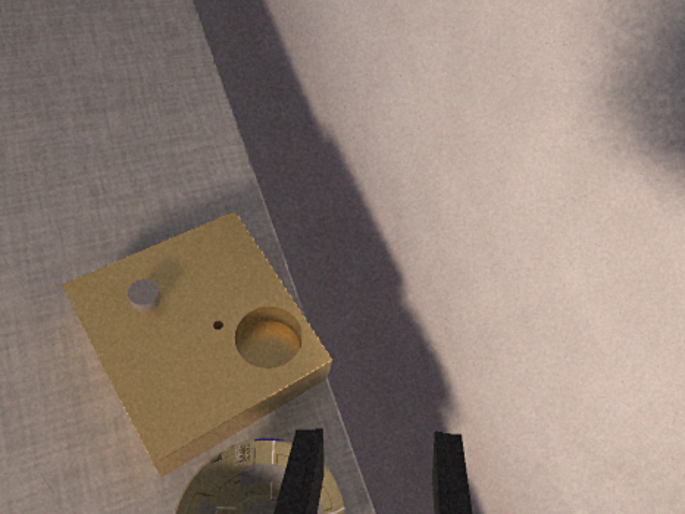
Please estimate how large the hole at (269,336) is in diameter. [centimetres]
5 cm
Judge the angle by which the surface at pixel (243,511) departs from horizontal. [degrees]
1°
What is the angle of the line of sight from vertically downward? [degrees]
30°
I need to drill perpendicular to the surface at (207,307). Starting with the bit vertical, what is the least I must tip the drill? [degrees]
0°
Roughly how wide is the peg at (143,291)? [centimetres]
2 cm
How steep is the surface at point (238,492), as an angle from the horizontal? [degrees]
45°
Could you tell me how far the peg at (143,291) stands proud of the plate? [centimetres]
1 cm
